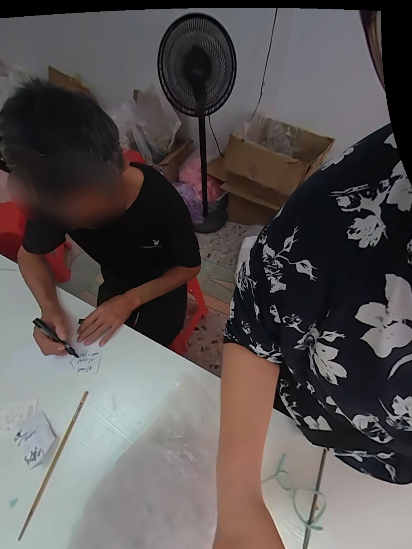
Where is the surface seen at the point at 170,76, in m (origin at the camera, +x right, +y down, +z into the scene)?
(-0.170, -0.956, 1.125)

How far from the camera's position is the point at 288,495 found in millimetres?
422

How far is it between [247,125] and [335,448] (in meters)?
1.613

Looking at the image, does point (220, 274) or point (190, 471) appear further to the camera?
point (220, 274)

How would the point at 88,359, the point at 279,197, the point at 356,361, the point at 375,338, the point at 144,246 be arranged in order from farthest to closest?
the point at 279,197
the point at 144,246
the point at 88,359
the point at 356,361
the point at 375,338

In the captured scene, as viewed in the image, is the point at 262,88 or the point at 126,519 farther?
the point at 262,88

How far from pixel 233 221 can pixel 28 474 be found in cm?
170.4

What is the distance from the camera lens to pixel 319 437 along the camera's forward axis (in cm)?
39.0

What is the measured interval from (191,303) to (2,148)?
120.2cm

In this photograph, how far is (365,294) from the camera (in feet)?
0.648

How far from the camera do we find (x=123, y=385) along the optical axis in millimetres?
527

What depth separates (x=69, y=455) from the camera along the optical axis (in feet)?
1.492

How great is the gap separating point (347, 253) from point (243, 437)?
0.818 ft

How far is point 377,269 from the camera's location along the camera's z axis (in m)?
0.185

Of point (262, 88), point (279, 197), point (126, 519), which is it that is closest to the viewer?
point (126, 519)

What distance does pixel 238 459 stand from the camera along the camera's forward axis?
0.274m

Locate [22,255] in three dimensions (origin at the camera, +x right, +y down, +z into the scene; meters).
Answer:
(-0.504, -0.052, 0.642)

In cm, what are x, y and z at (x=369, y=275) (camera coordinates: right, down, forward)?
(13.3, 0.0, 19.0)

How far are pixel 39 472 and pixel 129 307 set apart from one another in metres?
0.356

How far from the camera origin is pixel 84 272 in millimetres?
1593

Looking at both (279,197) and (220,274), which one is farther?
(220,274)

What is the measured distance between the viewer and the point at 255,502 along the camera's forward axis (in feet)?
0.791

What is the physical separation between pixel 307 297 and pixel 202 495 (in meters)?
0.368
